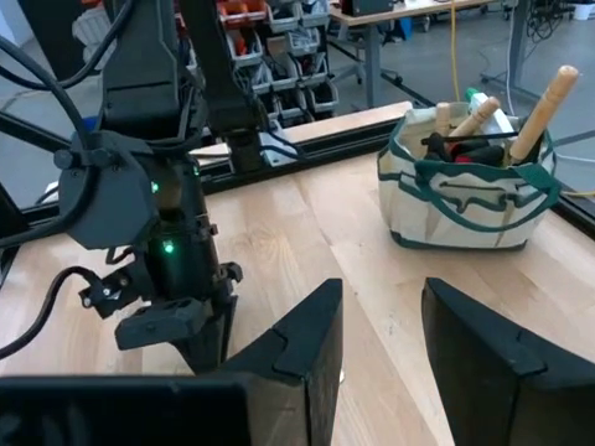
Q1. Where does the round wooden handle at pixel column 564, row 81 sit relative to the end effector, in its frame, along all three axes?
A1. right 17.3 cm, then up 5.2 cm, then forward 25.4 cm

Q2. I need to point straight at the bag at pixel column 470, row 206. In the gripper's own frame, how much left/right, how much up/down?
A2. right 12.4 cm, then down 7.4 cm

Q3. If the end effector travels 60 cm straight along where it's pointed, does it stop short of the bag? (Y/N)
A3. N

